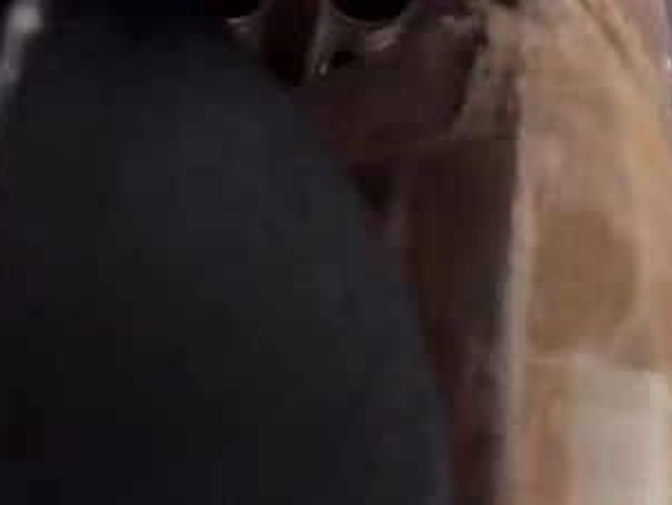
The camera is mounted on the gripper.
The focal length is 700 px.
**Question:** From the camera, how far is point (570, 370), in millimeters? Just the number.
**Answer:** 100

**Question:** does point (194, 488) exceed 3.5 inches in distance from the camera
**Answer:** no

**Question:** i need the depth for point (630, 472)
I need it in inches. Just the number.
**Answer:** 3.9

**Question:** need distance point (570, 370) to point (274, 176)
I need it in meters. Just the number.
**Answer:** 0.056

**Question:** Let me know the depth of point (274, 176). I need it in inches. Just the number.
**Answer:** 2.5

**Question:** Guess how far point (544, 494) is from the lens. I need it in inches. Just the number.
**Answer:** 3.6

